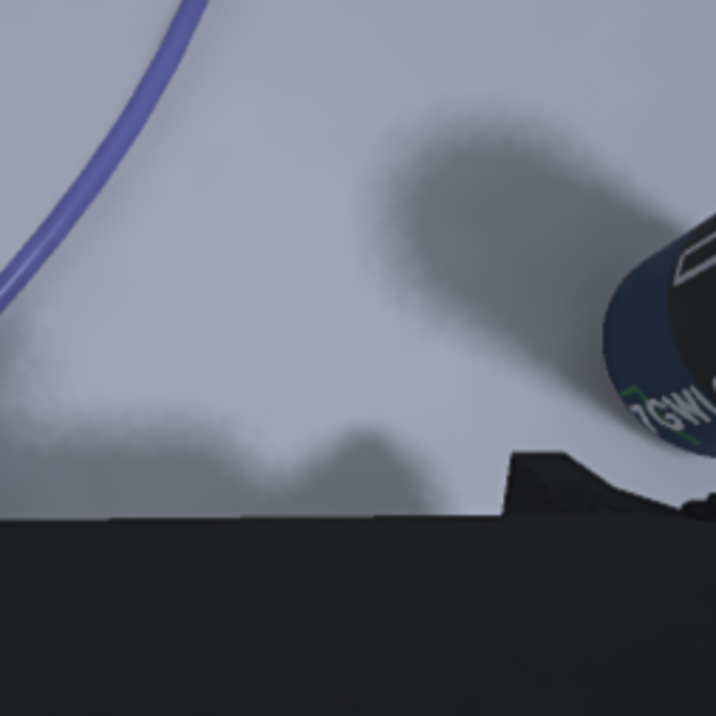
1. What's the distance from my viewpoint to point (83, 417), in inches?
around 6.5 in
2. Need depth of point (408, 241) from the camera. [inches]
around 7.6 in
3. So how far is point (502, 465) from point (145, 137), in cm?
around 12.2 cm
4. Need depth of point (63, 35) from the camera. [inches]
around 7.5 in
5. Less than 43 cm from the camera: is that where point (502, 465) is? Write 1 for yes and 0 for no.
1
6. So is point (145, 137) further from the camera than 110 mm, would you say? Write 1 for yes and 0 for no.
1
